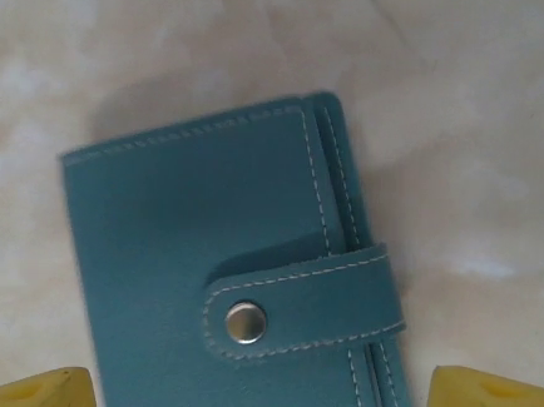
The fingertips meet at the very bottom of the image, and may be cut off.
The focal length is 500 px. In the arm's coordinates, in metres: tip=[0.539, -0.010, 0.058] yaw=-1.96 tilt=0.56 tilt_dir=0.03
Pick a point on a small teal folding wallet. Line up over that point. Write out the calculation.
Small teal folding wallet: pixel (246, 317)
Where the gripper would land: (285, 360)
Offset right in the picture ≈ -0.010 m
Offset up in the picture ≈ 0.010 m
Picture right, in the arm's axes = (cos(yaw), sin(yaw)) = (cos(-1.96), sin(-1.96)) = (-0.379, -0.925)
Picture up, in the arm's axes = (-sin(yaw), cos(yaw)) = (0.925, -0.379)
Move = offset right × picture right + offset up × picture up = -0.010 × (-0.379, -0.925) + 0.010 × (0.925, -0.379) = (0.013, 0.005) m
Target = tip + move = (0.539, -0.010) + (0.013, 0.005) = (0.552, -0.005) m
Distance to move = √(0.013² + 0.005²) = 0.014 m
Lined up before the move (within 0.02 m)? 0.014 < 0.02, so yes
